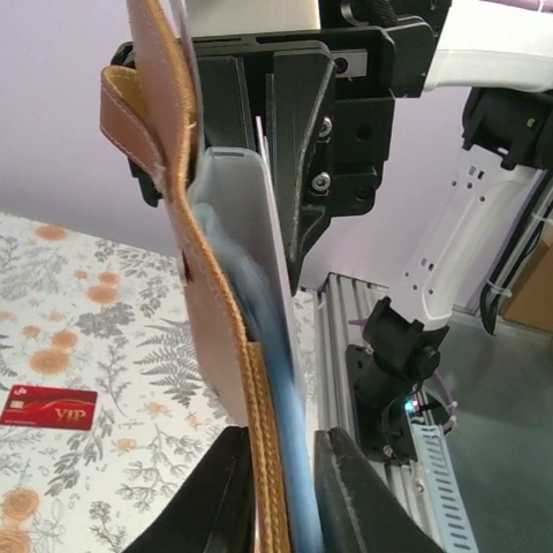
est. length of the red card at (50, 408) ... 8.4 centimeters
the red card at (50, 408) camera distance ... 50.5 centimeters
